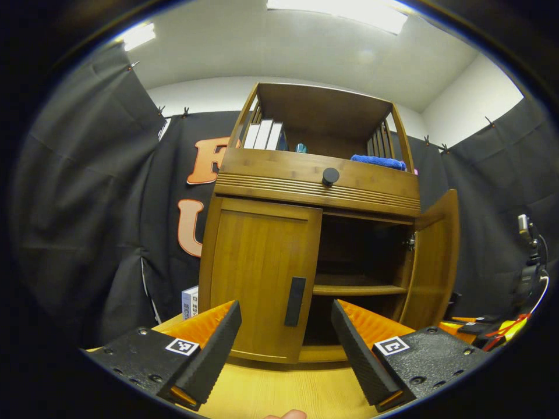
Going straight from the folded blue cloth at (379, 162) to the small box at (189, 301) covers 78 cm.
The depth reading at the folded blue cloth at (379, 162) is 48 cm.
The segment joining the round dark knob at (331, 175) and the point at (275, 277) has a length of 30 cm.
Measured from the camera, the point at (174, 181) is 94 cm away.
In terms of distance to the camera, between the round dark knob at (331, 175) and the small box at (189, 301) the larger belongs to the small box.
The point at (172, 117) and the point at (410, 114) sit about 259 cm from each other.
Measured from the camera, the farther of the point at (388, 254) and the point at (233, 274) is the point at (388, 254).
